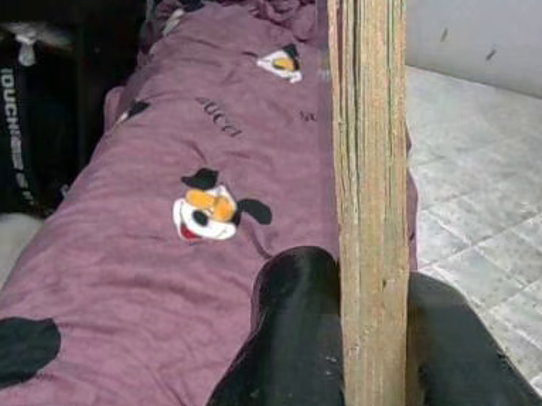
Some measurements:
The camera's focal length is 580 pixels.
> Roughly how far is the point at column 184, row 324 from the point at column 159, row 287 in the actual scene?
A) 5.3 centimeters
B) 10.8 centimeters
A
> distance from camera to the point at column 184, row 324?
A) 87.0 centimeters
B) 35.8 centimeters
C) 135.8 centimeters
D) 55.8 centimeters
D
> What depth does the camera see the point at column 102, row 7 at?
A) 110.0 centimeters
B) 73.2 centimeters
A
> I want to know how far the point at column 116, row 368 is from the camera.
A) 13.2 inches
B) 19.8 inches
B
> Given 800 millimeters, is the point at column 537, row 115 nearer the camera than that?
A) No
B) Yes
A
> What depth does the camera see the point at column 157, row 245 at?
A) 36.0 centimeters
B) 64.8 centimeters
B
